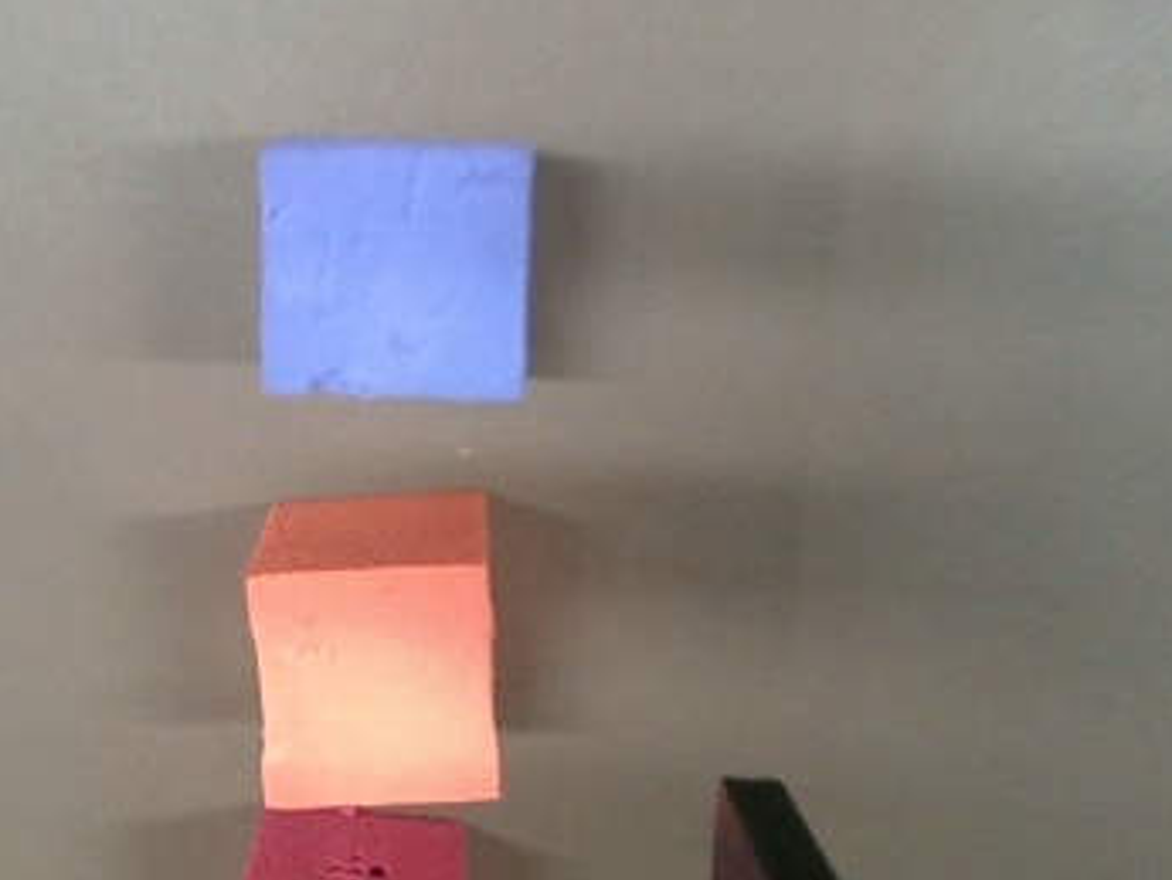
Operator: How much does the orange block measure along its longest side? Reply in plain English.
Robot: I make the orange block about 81mm.
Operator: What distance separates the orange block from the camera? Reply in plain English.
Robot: Looks like 322mm.
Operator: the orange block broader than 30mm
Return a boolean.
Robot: true
